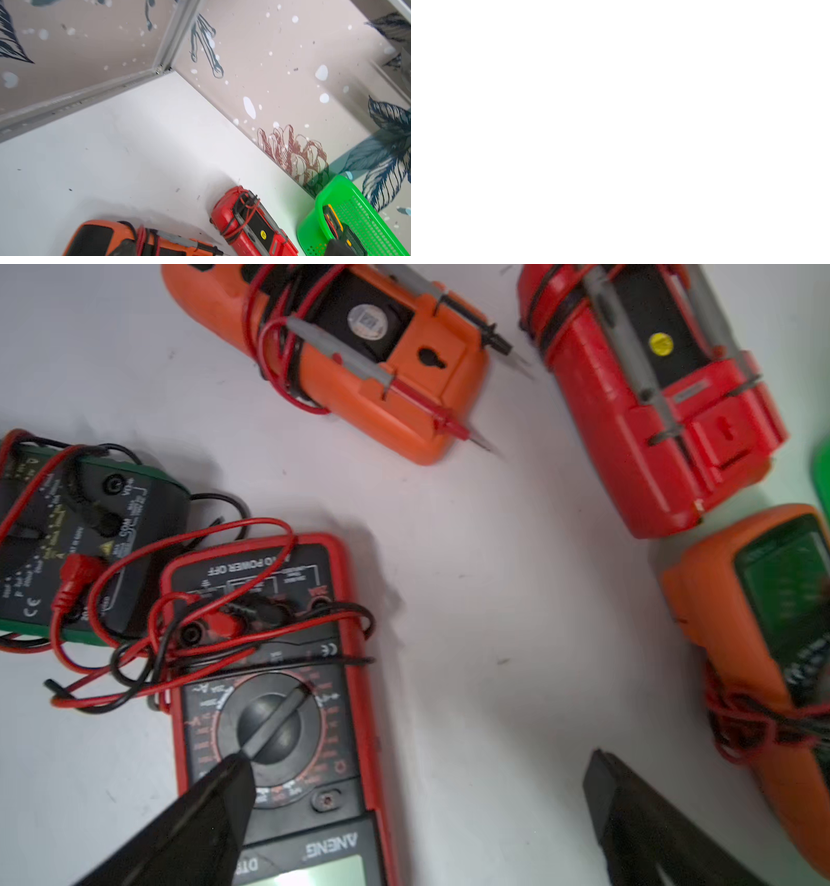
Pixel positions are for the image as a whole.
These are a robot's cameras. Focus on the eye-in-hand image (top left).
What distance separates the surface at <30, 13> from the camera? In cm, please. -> Around 28.7 centimeters.
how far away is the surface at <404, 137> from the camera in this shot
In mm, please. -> Around 432 millimeters.
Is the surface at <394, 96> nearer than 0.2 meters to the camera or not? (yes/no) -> No.
